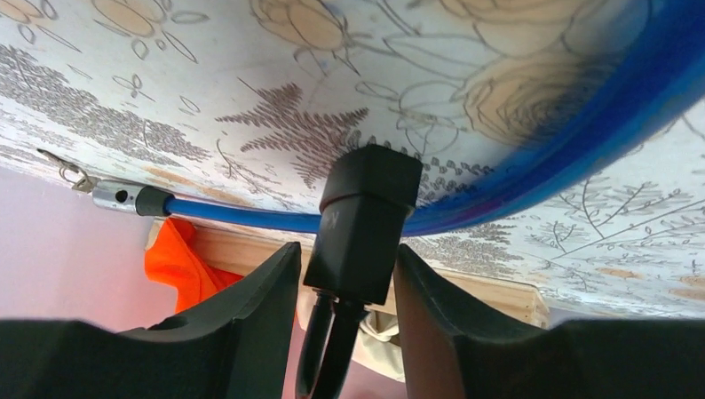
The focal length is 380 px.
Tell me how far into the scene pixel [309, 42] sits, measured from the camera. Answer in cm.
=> About 7.9 centimeters.
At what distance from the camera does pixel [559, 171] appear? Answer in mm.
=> About 88 millimeters.
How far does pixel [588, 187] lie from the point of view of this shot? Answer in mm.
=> About 113 millimeters.
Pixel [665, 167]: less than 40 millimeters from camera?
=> No.
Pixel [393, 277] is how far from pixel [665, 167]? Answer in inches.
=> About 3.2 inches.
